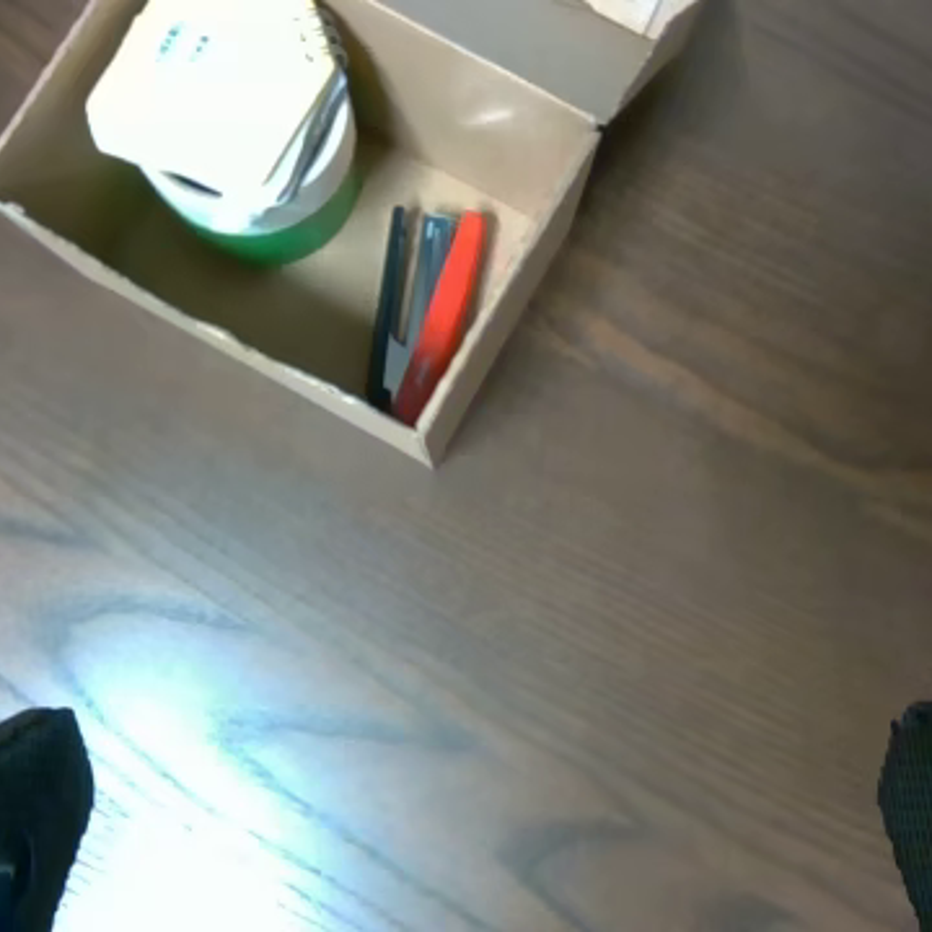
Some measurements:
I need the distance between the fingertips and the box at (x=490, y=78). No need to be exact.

About 289 millimetres straight-line.

